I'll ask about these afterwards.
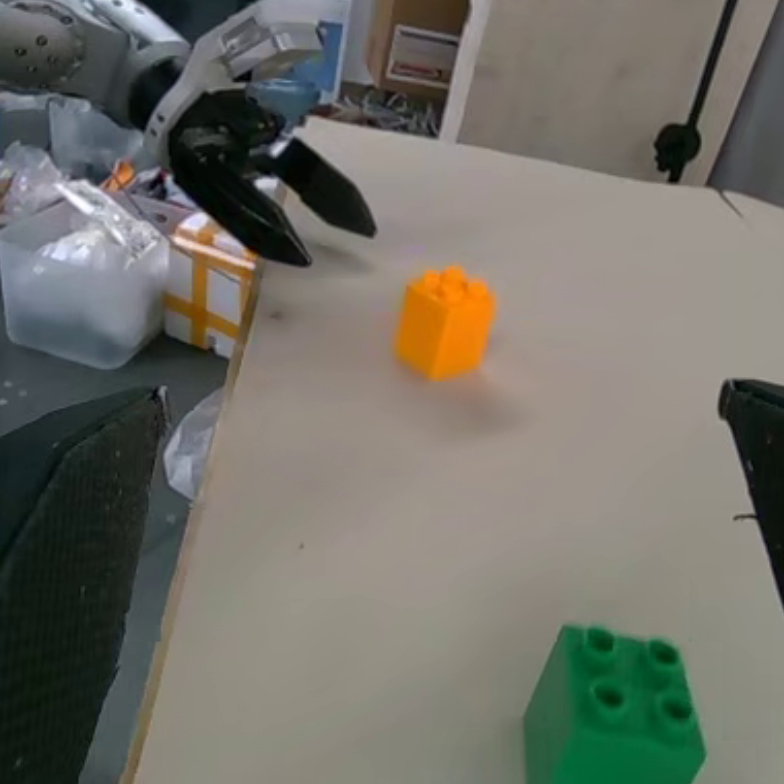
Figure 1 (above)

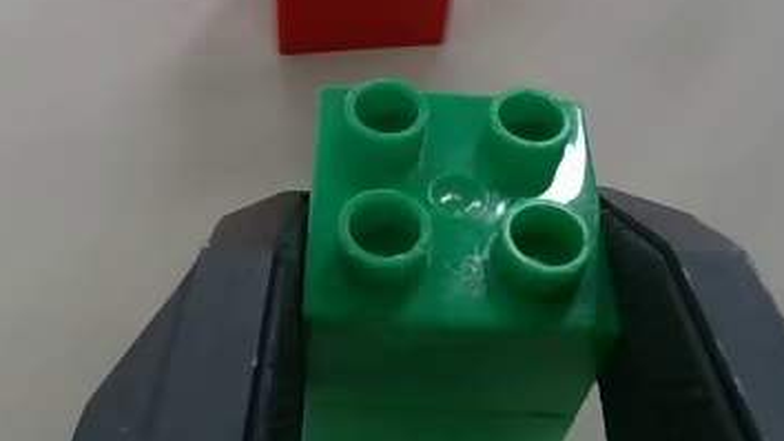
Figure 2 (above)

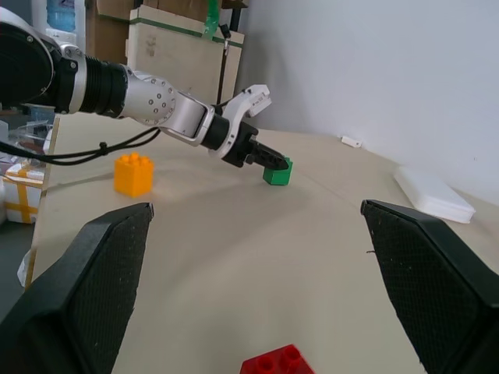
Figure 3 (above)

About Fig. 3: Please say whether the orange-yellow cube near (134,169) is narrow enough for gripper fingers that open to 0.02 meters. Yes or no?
No.

